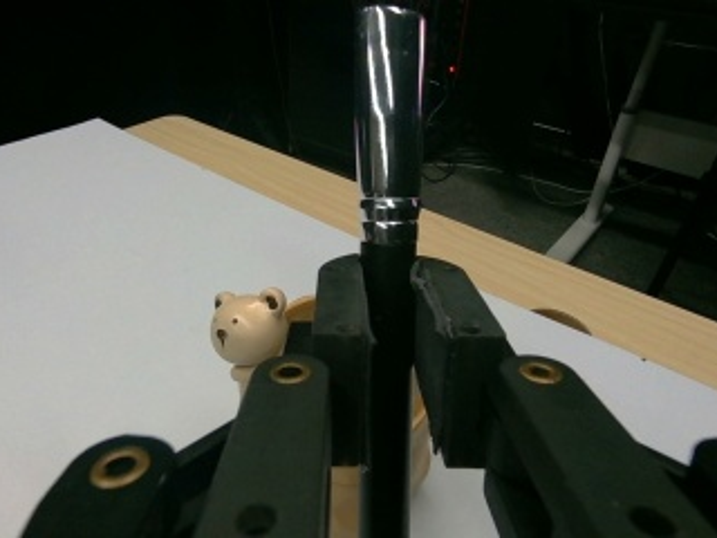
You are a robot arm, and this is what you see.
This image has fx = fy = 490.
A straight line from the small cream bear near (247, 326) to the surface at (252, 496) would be 4.7 inches long.
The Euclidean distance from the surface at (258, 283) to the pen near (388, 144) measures 10.5 inches.
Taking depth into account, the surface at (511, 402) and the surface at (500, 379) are 0.2 inches apart.
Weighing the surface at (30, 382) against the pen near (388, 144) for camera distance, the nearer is the pen near (388, 144).
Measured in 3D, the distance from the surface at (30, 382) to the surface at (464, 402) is 10.9 inches.
